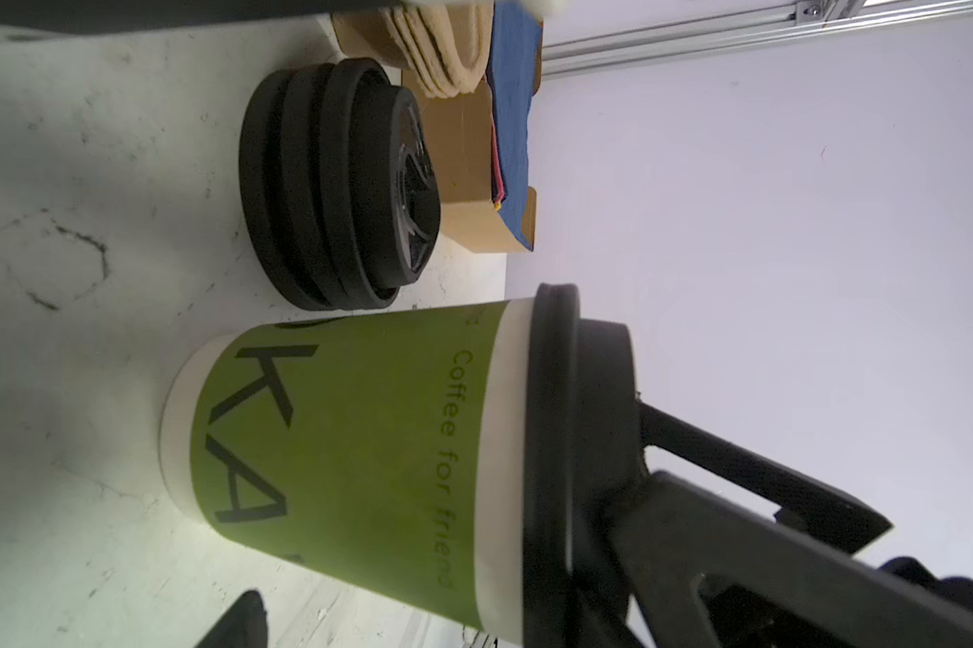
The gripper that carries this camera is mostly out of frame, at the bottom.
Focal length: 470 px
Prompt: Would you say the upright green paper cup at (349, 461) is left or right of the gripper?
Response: left

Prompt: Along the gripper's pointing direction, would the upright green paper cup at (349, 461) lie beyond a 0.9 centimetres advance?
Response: yes

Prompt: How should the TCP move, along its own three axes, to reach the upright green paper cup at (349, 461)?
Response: left 1.7 centimetres, up 2.1 centimetres and forward 2.0 centimetres

